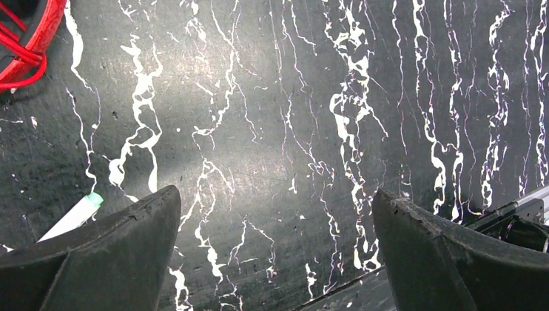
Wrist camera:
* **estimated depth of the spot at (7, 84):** 18.6cm
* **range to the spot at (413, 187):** 40.1cm
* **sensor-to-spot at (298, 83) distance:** 31.4cm
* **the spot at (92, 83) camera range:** 23.8cm
